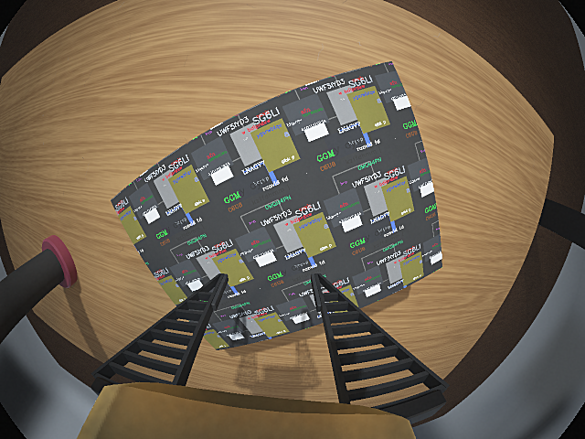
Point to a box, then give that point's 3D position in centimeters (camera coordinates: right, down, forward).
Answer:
(292, 206), at (0.0, -0.9, 14.0)

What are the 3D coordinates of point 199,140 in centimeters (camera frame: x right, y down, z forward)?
(-6.0, -5.1, 12.4)

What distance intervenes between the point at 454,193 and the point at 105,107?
394 millimetres

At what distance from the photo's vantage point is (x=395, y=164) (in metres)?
0.133

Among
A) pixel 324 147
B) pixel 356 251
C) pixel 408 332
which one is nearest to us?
pixel 324 147

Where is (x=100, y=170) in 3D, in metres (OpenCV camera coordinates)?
(-0.215, -0.055, 0.167)

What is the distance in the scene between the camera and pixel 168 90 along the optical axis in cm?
14.9

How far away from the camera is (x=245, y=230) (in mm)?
145

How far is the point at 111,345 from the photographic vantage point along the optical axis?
265mm

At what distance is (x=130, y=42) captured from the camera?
12.4cm

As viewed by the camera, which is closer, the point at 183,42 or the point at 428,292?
the point at 183,42

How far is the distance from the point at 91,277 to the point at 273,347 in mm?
289

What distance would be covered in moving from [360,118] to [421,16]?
4.079ft

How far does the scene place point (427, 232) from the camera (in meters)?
0.151

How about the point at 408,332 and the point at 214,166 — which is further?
the point at 408,332

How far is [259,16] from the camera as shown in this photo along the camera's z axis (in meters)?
0.130

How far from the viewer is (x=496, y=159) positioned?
0.577 ft

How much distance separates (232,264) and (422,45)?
0.275 metres
